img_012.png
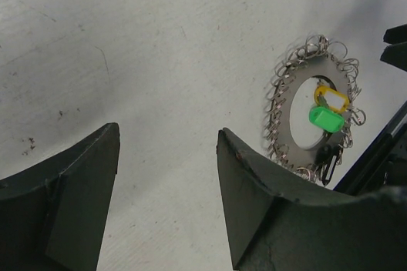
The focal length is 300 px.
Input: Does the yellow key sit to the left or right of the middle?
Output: right
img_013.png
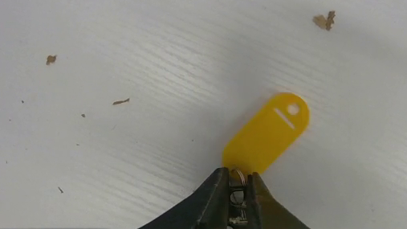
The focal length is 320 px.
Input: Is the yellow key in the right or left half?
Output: right
